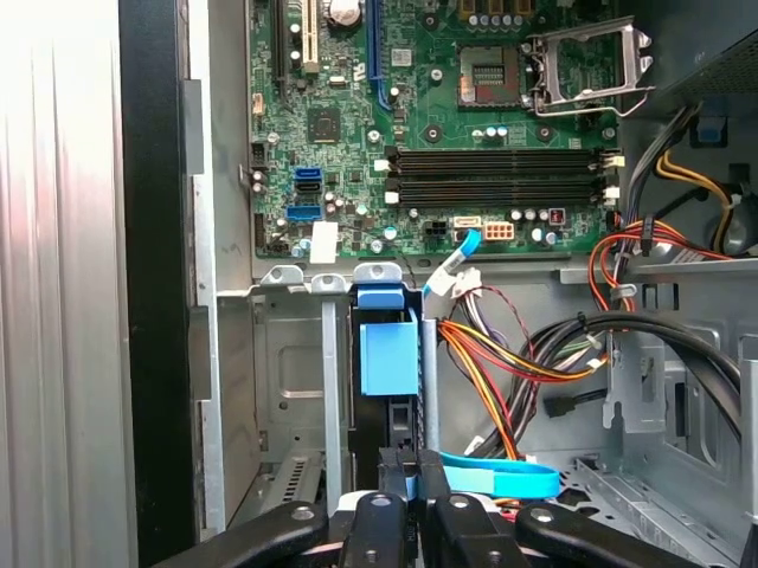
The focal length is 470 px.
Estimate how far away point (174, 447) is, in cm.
15.3
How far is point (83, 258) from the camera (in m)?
0.33
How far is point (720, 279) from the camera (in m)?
0.23
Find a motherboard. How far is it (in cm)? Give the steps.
Position in the image: (398, 130)
Endpoints: (251, 129), (615, 126)
Size in the image = √((615 − 251)² + (129 − 126)²) = 364 px
Real size ≈ 24.6 cm
Depth = focal length × real size / size in the image = 470 × 24.6 / 364 = 31.8 cm
